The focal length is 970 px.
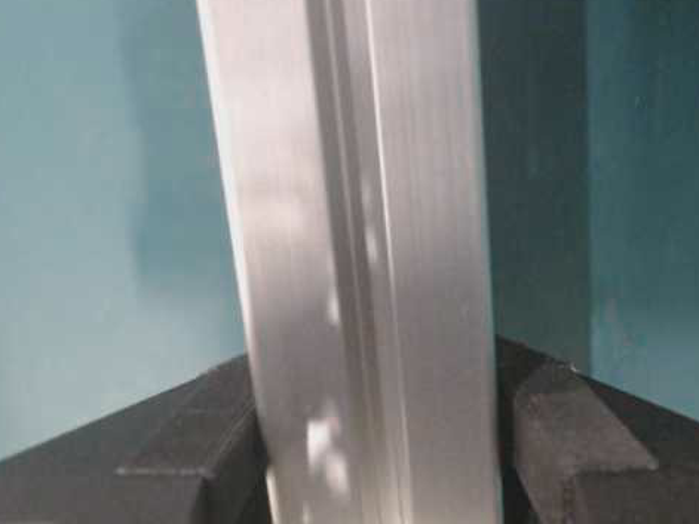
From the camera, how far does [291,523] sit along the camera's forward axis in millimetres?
135

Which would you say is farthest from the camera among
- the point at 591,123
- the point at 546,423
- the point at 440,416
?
the point at 591,123

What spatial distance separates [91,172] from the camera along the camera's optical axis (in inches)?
6.59

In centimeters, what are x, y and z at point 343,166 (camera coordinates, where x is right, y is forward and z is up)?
(-0.1, 12.4, 1.2)

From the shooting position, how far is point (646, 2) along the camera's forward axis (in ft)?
0.508

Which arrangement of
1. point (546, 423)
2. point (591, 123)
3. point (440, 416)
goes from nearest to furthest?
point (546, 423) → point (440, 416) → point (591, 123)

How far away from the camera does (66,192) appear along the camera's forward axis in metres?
0.169

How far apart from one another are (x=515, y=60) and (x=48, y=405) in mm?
106

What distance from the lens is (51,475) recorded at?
0.300ft

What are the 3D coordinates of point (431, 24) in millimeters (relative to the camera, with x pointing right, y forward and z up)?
(10, 119, 29)

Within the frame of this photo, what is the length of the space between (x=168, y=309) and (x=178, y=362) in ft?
0.035

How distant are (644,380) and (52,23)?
12.0 centimetres

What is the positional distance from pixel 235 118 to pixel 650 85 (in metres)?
0.075

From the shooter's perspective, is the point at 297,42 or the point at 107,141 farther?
the point at 107,141

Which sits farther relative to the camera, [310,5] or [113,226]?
[113,226]

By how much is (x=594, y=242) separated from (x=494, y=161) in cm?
2.3

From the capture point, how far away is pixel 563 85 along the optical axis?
160 millimetres

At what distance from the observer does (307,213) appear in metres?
0.123

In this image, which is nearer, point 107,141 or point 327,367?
point 327,367

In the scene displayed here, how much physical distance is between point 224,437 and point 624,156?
0.300 feet

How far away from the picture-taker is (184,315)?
6.91 inches

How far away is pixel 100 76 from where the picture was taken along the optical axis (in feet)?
0.531

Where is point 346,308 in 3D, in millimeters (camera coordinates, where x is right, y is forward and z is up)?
(0, 127, -6)
